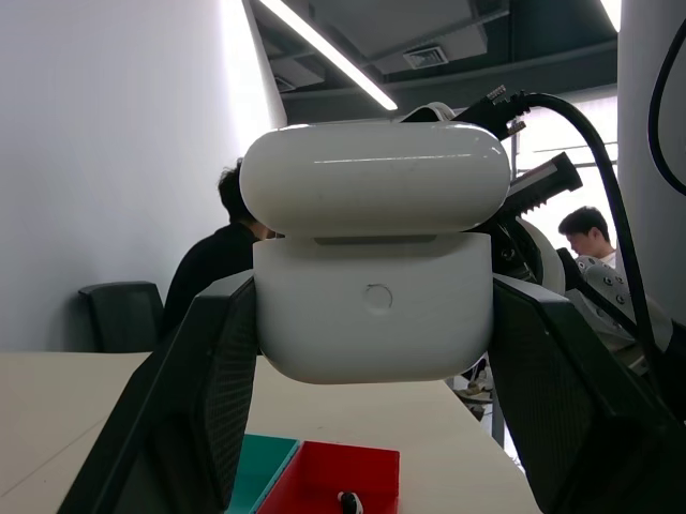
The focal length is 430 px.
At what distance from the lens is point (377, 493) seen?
1.042 ft

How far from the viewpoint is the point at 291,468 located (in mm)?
290

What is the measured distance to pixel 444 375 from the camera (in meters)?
0.09

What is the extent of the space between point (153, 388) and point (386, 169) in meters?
0.05

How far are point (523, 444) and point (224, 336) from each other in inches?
2.21

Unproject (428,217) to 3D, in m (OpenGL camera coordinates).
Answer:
(0.016, 0.008, -0.078)

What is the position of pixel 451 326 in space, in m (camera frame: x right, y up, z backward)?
(0.022, -0.013, -0.085)

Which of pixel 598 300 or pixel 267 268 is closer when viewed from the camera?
pixel 267 268

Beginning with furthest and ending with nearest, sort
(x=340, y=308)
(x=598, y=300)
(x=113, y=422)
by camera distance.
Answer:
1. (x=598, y=300)
2. (x=340, y=308)
3. (x=113, y=422)

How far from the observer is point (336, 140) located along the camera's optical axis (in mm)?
77

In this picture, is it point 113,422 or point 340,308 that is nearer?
point 113,422

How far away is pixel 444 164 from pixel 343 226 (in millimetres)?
21

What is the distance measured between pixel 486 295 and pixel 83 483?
0.245ft

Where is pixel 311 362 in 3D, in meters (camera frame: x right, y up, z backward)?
(-0.006, -0.021, -0.086)

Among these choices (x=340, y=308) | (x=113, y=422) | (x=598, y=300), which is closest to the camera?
(x=113, y=422)

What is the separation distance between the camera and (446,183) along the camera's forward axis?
0.244ft

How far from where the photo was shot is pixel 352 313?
3.38 inches

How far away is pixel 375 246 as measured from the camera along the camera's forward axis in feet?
0.29

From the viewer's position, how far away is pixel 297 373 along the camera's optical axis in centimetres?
8.8

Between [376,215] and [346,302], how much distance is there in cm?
1.9

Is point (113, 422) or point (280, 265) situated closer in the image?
point (113, 422)

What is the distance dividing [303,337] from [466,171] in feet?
0.15

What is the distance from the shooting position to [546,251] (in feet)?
0.67
